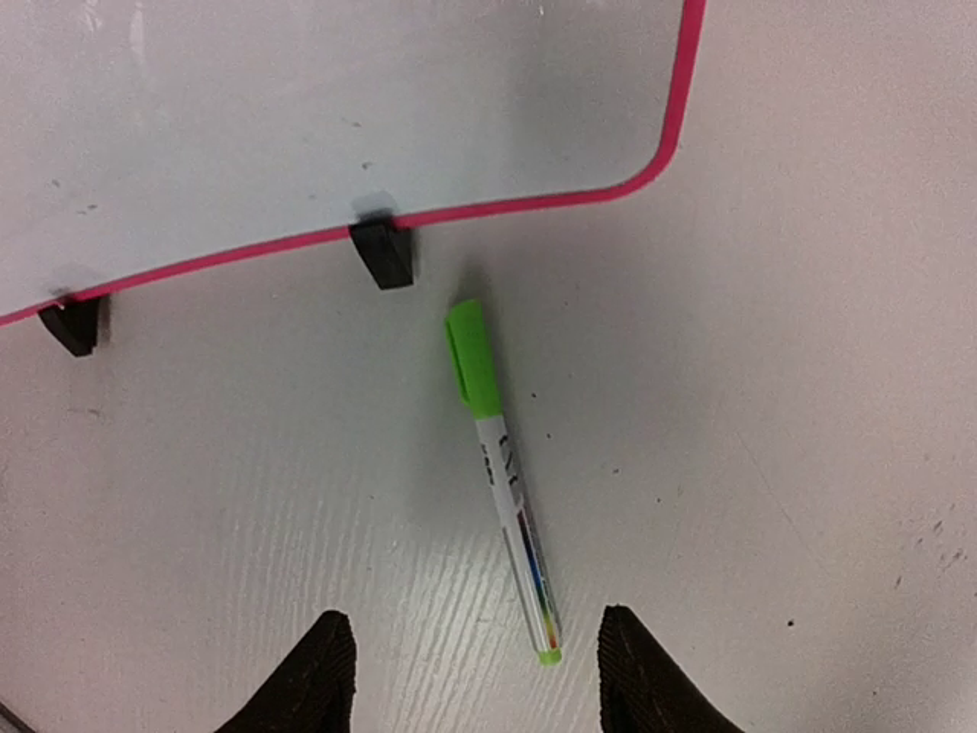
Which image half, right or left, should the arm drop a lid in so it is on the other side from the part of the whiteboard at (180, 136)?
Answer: right
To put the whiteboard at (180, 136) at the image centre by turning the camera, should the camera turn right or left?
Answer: left
